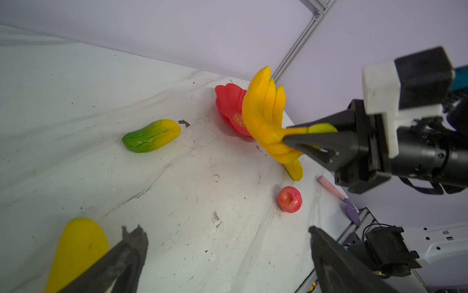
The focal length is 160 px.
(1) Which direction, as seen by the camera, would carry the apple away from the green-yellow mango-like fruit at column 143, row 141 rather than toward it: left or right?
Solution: Right
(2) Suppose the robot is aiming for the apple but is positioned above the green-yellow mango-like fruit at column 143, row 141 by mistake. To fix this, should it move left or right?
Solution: Right
